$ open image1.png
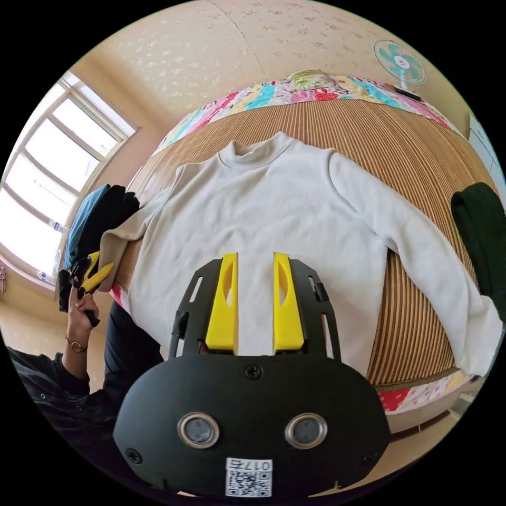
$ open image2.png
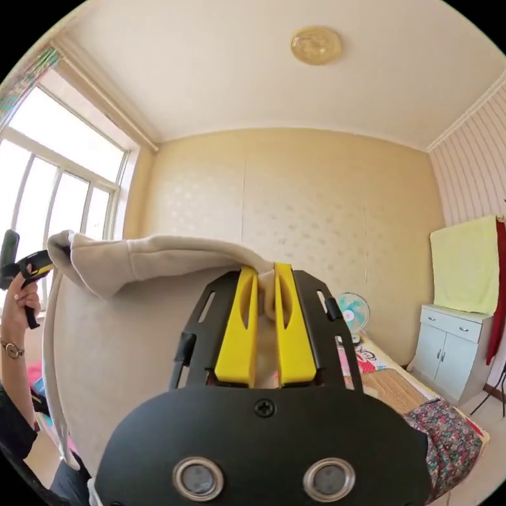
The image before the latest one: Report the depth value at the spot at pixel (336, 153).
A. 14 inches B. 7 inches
B.
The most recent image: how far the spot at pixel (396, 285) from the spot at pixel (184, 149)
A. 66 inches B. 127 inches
B.
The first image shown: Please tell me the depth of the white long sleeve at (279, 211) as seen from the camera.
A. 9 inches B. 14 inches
A.
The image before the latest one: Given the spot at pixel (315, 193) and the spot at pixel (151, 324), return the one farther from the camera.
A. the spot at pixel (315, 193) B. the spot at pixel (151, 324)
B.
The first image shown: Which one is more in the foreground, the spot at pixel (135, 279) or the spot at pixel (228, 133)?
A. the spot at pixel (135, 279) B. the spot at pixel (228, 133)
A.
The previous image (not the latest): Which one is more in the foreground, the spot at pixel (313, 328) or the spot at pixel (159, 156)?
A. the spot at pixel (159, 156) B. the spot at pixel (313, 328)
B.
